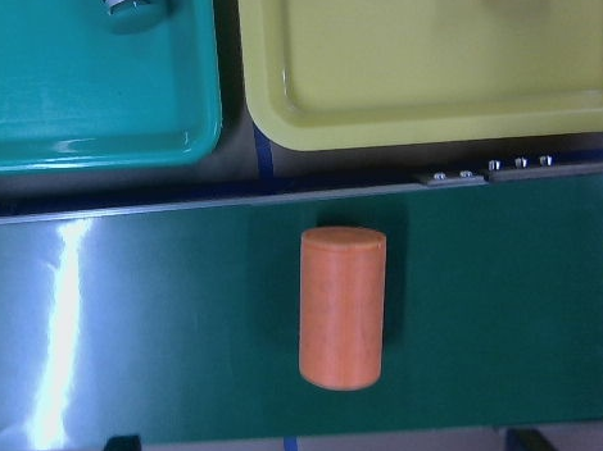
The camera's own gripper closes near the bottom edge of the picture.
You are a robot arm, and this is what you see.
Horizontal and vertical move so the jaws point at the orange cylinder near (343, 256) (cm)? -> 2 cm to the right, then 3 cm up
